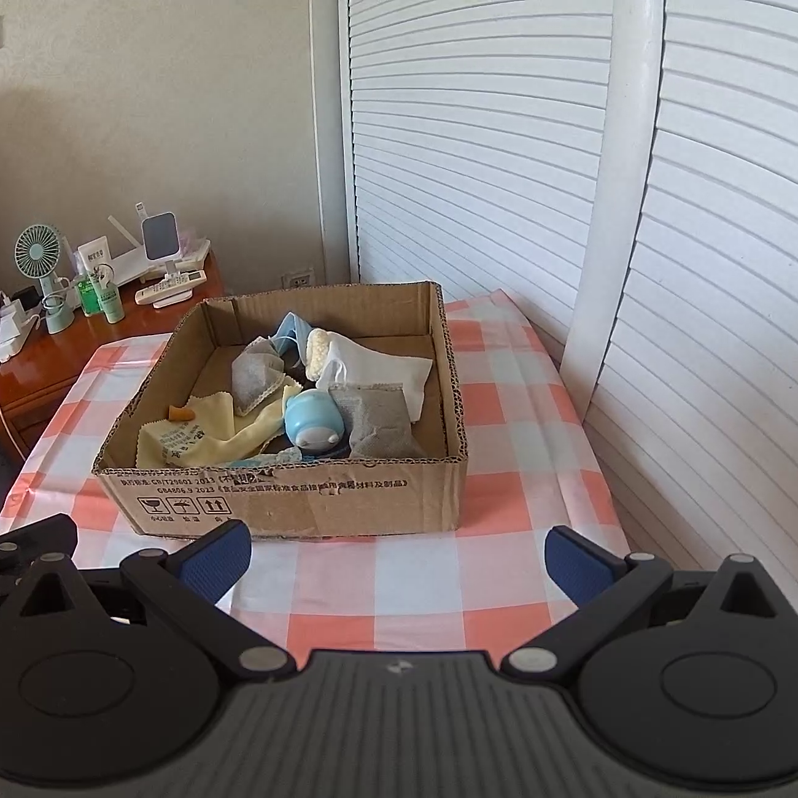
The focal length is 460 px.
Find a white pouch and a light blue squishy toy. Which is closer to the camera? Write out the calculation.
White pouch: pixel (385, 369), depth ~ 40.9 cm
Light blue squishy toy: pixel (311, 421), depth ~ 32.3 cm
Depths: 32.3 < 40.9
Closer: light blue squishy toy
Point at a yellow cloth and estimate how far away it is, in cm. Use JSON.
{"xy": [201, 439], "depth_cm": 35.9}
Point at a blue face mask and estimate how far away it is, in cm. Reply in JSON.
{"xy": [290, 326], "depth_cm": 43.8}
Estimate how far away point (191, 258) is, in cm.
77.8
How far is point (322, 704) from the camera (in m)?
0.052
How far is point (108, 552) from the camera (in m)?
0.299
